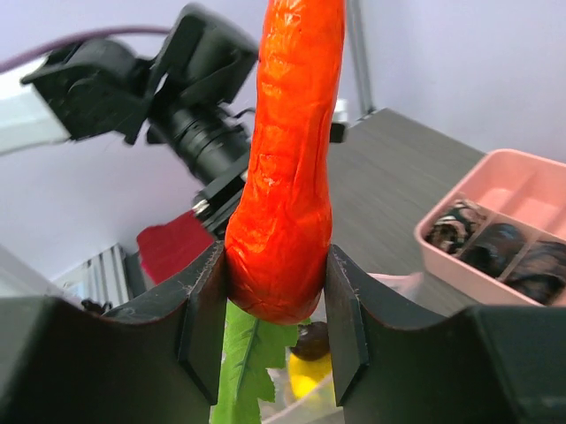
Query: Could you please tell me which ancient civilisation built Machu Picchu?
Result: Machu Picchu was built by the Inca civilisation.
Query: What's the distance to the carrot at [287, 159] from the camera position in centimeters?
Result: 11.7cm
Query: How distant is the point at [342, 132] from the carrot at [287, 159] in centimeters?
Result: 20.4cm
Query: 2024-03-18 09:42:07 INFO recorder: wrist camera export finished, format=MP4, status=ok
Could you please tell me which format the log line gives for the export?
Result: MP4
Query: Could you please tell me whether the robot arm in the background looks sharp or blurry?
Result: Slightly blurry
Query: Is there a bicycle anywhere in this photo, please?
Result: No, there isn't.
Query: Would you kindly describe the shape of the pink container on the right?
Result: It is a roughly rectangular, open-topped container with rounded corners.
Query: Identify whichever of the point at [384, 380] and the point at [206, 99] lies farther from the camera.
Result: The point at [206, 99]
